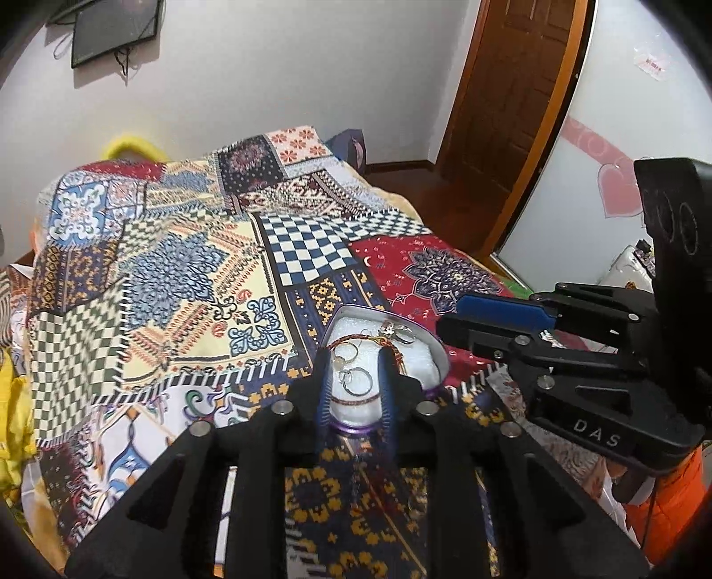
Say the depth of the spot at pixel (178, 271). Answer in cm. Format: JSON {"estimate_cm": 23.7}
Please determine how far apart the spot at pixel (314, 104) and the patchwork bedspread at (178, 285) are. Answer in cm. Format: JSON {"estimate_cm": 136.4}
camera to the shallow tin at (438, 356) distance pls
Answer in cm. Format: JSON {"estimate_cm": 19.1}
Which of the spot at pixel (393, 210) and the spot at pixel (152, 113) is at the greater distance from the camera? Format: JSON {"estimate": "spot at pixel (152, 113)"}
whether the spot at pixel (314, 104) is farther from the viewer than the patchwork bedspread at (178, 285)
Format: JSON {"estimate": true}
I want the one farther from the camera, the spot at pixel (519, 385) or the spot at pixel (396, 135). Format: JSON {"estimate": "spot at pixel (396, 135)"}
